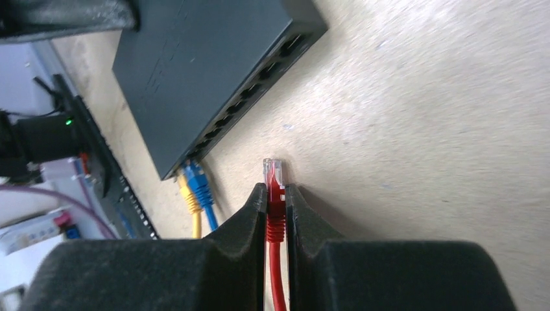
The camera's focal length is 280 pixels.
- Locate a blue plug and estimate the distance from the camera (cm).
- (199, 184), 19.1 cm
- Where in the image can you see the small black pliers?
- I can't spot any small black pliers.
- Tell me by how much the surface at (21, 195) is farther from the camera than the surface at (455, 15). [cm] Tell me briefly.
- Estimated 59.3 cm.
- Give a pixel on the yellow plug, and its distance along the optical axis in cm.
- (189, 198), 20.3 cm
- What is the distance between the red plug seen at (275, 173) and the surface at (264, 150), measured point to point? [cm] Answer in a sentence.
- That's roughly 1.9 cm.
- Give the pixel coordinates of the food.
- This photo doesn't show any food.
